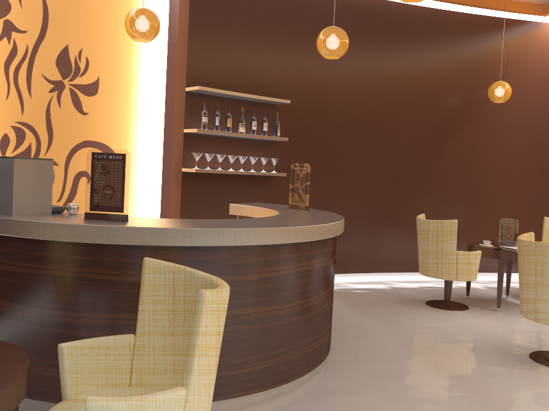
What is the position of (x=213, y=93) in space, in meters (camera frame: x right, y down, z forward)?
(-0.66, -1.22, 5.92)

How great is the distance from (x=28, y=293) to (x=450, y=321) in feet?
13.3

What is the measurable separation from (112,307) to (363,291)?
4285 millimetres

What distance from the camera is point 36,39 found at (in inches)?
210

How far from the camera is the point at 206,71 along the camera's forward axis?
6.02 m

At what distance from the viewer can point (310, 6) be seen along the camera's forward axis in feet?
22.3

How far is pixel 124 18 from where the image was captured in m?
6.08

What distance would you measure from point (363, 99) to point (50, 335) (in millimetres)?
5285

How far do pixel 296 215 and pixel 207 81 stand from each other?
2.52m

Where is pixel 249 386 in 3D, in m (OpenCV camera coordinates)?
(-0.15, 1.08, 3.29)

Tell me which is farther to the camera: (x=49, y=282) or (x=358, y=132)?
(x=358, y=132)

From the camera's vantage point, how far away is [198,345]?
6.19 feet

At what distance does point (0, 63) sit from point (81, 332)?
10.7ft

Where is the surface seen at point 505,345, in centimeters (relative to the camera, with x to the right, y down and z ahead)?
(204, 124, 483)

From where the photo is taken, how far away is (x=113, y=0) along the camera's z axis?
5.95 m

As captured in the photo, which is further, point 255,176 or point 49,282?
point 255,176

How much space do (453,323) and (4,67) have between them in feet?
16.4

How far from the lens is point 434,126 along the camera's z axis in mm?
7628

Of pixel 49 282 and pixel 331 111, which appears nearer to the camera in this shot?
pixel 49 282

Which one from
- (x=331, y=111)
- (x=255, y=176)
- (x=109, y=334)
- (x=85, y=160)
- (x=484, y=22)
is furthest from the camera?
(x=484, y=22)

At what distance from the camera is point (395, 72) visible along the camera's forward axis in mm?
7385

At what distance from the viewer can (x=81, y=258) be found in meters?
2.99

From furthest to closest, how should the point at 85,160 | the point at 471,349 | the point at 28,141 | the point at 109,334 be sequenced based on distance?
the point at 85,160
the point at 28,141
the point at 471,349
the point at 109,334
